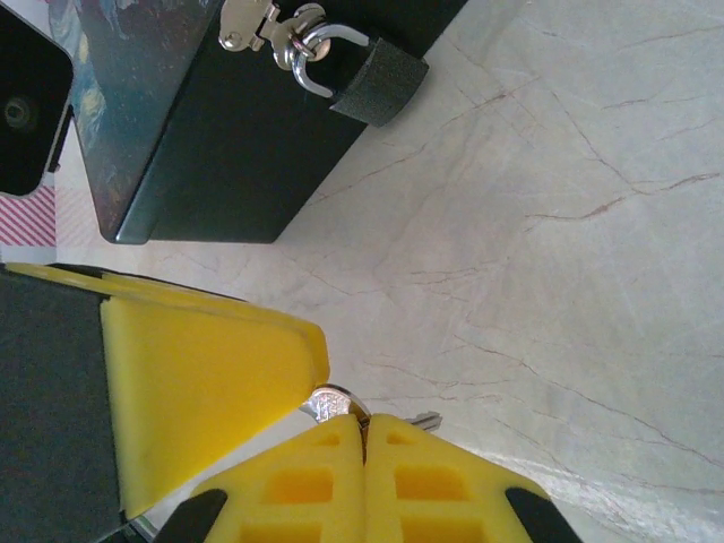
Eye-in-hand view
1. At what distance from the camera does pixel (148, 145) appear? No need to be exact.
0.16 m
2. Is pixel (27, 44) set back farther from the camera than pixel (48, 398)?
Yes
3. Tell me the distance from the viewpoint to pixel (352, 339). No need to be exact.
0.21 m
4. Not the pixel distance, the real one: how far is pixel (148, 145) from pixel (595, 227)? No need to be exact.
0.16 m
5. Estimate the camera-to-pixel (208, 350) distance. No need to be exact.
0.08 m
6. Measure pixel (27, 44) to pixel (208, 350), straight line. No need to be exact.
0.09 m
